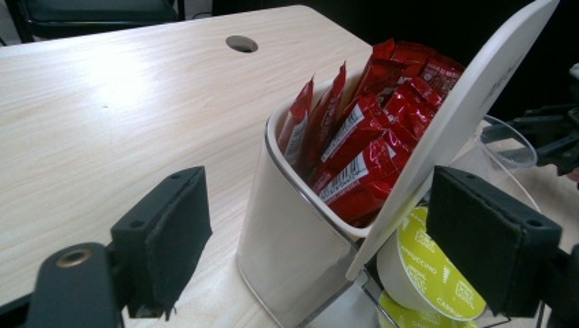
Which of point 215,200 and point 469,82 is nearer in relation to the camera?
point 469,82

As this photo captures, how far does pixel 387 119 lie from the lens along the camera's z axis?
0.13m

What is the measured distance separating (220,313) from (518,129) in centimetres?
42.0

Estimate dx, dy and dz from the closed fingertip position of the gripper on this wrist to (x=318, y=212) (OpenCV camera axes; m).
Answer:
(0.002, 0.011, 0.002)

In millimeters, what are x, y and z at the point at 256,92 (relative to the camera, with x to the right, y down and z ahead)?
(-43, -92, 378)

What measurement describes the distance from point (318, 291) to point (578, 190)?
0.50 m

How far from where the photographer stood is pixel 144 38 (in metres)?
0.39

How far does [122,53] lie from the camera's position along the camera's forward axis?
1.166 feet

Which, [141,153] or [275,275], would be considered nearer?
[275,275]

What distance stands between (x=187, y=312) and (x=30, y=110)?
0.775 ft

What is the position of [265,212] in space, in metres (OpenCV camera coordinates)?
(-0.012, 0.025, 0.153)

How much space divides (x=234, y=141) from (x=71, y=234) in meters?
0.16

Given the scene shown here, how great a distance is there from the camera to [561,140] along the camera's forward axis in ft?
1.11

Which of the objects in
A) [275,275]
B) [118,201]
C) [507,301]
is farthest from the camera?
[118,201]

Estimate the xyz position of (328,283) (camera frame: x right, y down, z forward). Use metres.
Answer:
(0.017, 0.053, 0.133)

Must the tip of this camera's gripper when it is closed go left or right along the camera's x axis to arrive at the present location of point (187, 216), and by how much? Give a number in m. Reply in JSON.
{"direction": "left", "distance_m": 0.038}

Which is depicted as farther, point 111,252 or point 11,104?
point 11,104

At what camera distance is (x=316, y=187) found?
0.16 m

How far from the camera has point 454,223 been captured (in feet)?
0.25

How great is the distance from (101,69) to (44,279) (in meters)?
0.34

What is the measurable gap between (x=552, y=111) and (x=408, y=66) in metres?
0.33

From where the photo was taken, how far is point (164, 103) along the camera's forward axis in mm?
321

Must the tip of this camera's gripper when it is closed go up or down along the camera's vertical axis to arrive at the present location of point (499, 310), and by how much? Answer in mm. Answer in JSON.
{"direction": "down", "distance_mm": 23}

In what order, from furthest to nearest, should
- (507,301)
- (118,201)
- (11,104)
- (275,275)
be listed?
(11,104) > (118,201) > (275,275) > (507,301)

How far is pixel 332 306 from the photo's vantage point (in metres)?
0.16

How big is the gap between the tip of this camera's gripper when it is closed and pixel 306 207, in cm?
1.1

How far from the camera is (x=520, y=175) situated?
0.41m
